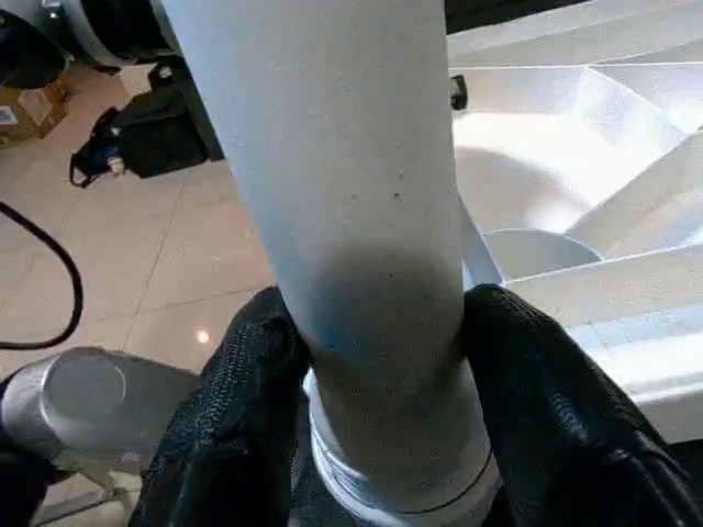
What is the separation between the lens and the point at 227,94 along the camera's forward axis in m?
0.063

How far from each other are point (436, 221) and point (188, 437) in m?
0.053

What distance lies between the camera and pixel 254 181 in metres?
0.070

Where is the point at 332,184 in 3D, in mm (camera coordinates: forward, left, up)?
(66, 3, 13)

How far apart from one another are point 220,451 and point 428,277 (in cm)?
4.5

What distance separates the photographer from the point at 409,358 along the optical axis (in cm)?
8.6

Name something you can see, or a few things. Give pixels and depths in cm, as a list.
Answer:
- tube (330, 143): 6.2 cm

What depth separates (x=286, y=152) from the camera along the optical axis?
64 millimetres

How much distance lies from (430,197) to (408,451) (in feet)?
0.204

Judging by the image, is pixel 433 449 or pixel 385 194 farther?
pixel 433 449

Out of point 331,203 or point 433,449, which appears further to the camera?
point 433,449

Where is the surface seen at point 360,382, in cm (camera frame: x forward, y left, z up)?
(9.0, -0.2, -2.4)

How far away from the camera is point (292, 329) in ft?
0.290

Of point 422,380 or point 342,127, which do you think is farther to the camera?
point 422,380

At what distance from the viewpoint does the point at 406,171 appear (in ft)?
0.221

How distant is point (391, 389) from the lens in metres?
0.090

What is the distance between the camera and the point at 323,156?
6.4cm

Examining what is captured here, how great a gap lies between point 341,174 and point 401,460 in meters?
0.072
